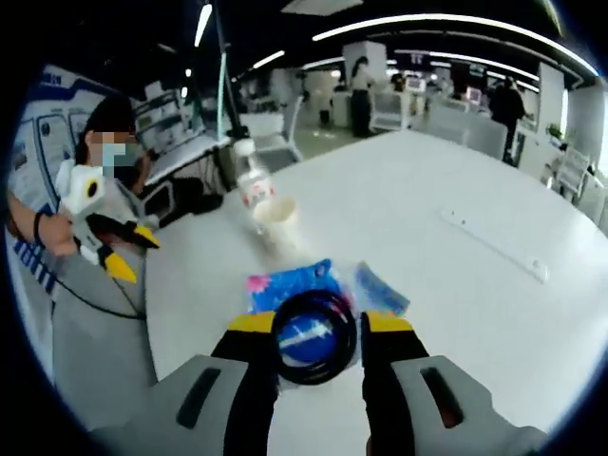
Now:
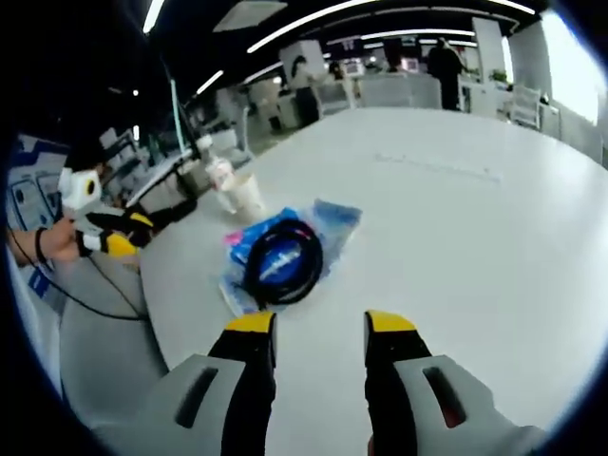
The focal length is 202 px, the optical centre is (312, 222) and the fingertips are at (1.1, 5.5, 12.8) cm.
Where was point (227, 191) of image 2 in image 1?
[259, 222]
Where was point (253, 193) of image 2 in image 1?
[288, 233]
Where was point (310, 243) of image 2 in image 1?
[344, 326]
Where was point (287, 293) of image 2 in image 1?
[309, 373]
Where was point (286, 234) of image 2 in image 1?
[318, 305]
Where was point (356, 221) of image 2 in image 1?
[402, 310]
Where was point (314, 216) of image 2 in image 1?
[356, 282]
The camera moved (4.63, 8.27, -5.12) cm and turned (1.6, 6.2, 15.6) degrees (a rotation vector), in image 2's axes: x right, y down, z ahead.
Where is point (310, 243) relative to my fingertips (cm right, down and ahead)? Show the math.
In image 1: (344, 326)
Lens distortion: too large to triangulate
Depth ≈ 24.3 cm
Right of the camera = (x - centre x) * depth / focal length = (310 - 312) * 24.3 / 202 = -0.2 cm
Down from the camera = (y - centre y) * depth / focal length = (243 - 222) * 24.3 / 202 = 2.5 cm
From the fingertips = (right, down, depth) - fingertips = (-0.2, 2.5, 24.3) - (1.1, 5.5, 12.8) = (-1.3, -3.0, 11.5) cm
Between the fingers? no
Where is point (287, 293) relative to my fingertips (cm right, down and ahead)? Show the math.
In image 1: (309, 373)
Lens distortion: too large to triangulate
Depth ≈ 20.7 cm
Right of the camera ≈ -2.7 cm
Down from the camera ≈ 7.6 cm
From the fingertips = (right, down, depth) - fingertips = (-2.7, 7.6, 20.7) - (1.1, 5.5, 12.8) = (-3.8, 2.1, 7.9) cm
Between the fingers? no
